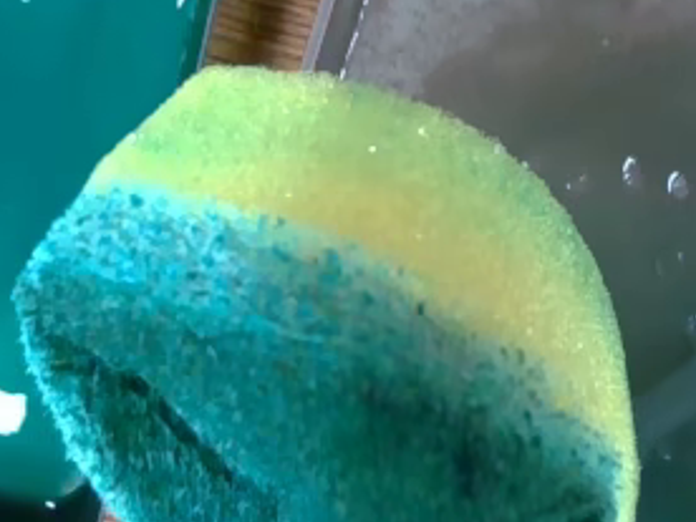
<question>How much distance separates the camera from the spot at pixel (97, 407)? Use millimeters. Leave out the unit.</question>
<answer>83</answer>
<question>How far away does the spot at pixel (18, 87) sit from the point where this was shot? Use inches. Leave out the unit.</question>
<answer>9.0</answer>
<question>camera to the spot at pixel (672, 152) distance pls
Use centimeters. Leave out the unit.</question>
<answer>25.1</answer>
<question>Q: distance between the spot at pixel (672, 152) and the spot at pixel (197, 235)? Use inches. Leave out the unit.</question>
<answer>8.4</answer>
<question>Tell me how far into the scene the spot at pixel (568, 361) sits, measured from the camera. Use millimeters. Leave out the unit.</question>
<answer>77</answer>
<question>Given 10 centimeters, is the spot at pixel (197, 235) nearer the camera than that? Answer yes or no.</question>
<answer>Yes.</answer>
